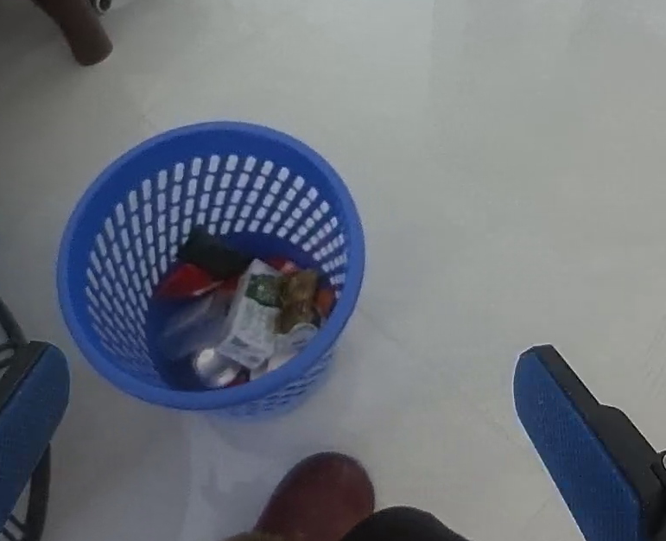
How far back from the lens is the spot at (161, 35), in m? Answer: I'd estimate 0.866 m.
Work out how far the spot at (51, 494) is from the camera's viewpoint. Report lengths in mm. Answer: It's roughly 554 mm from the lens.
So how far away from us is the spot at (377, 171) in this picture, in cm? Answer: Somewhere near 73.5 cm.
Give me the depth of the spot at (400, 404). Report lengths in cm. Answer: Approximately 60.5 cm.
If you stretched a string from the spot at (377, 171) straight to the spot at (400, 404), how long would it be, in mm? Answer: 322 mm
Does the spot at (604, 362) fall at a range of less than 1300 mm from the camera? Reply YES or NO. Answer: YES.
